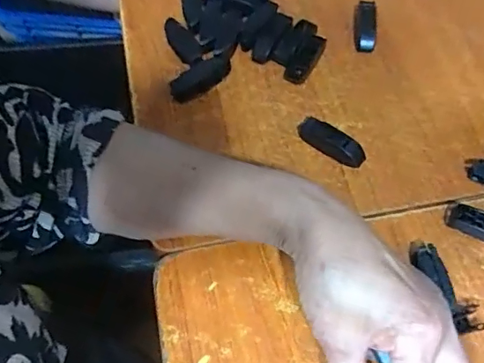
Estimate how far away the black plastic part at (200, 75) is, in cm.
42.8
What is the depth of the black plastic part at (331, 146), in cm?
39.8
